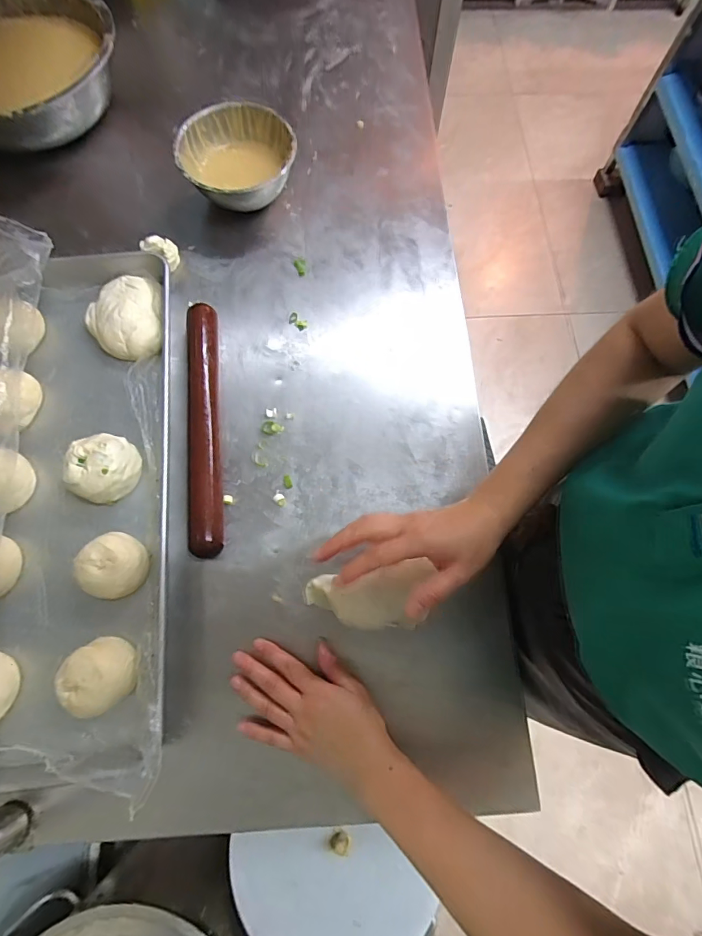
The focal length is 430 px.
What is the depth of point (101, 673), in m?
0.409
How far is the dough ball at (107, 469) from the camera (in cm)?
50.6
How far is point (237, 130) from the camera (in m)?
0.593
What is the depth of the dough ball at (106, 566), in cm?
47.6
